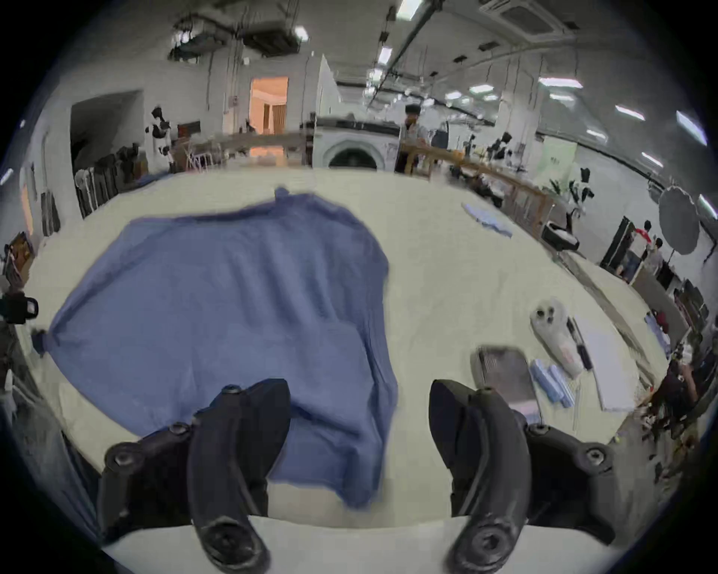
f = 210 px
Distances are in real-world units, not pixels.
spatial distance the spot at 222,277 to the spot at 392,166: 57.9 inches
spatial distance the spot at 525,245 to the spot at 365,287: 24.3 inches
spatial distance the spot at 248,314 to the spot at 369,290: 6.4 inches
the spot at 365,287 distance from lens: 11.4 inches
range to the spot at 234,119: 162.7 inches
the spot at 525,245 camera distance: 21.8 inches
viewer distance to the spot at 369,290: 11.3 inches
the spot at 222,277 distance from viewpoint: 11.0 inches
